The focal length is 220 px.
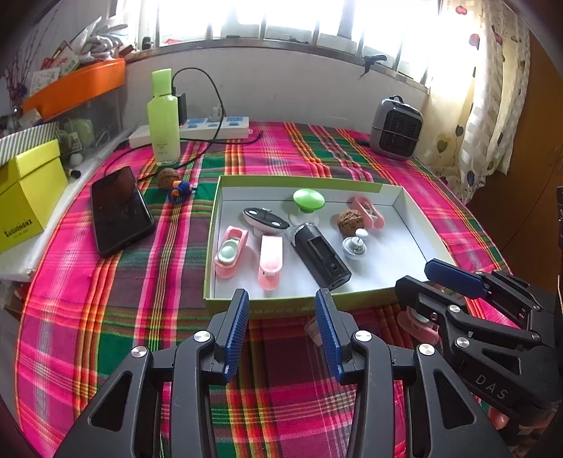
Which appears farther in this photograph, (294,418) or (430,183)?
(430,183)

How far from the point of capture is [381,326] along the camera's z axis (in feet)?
0.54

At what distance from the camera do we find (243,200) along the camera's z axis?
0.25 metres

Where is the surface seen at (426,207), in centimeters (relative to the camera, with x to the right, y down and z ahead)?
(24.6, -5.4, 30.5)

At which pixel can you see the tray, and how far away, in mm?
(299, 310), 152 mm

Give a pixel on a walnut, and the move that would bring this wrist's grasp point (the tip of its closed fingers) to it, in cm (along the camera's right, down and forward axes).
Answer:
(350, 219), offset (7.2, -5.5, 8.5)

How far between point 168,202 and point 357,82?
1.969 ft

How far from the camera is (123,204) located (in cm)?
21.2

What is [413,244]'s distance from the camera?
23.6 cm

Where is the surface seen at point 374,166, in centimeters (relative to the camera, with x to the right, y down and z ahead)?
(18.2, -14.3, 37.8)

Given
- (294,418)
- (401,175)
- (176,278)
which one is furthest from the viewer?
(401,175)

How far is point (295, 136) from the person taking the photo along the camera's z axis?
420mm

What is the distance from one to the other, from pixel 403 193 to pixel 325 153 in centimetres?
17.5

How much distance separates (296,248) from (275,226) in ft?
0.10

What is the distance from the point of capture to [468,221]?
0.31 meters

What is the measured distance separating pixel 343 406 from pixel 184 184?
27.0 cm

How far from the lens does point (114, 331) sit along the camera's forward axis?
12.9cm

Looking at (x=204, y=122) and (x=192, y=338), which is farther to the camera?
(x=204, y=122)

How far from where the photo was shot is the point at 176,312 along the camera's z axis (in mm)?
153
